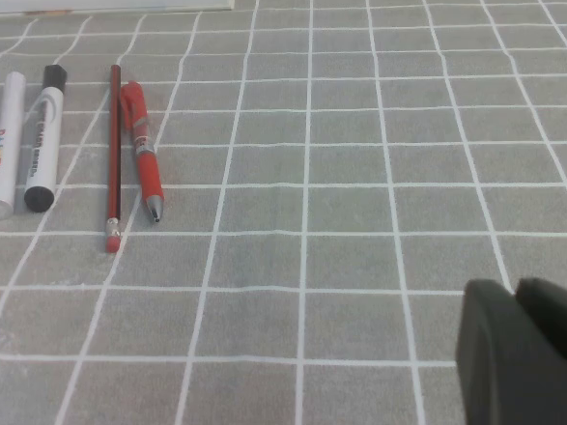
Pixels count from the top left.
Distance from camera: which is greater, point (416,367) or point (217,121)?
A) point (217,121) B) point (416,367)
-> A) point (217,121)
